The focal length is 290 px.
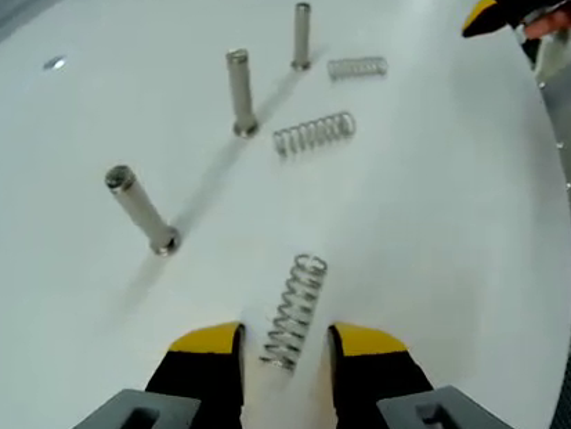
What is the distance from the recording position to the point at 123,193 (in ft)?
0.316

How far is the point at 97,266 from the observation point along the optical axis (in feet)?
0.452

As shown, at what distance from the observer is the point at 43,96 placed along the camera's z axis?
225 mm

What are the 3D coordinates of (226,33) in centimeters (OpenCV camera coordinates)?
(-6.3, -19.0, 26.5)

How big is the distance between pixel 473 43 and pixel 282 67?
0.282 m

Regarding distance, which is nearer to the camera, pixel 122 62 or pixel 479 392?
pixel 479 392

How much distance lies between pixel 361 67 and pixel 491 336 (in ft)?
0.716

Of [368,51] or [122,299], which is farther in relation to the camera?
[368,51]

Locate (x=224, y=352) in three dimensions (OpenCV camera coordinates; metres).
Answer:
(-0.018, 0.042, 0.082)

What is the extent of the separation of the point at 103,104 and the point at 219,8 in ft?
0.701

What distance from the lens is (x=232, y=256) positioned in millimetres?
144

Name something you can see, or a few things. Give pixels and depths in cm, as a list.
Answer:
- small coiled steel spring (293, 313): 13.0 cm

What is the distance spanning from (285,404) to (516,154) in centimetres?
23.9

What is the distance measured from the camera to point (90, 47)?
0.275 m

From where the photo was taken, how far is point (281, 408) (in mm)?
108

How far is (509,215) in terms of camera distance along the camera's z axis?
154mm

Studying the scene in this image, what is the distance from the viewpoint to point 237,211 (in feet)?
0.515

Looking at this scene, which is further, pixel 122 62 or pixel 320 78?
pixel 122 62
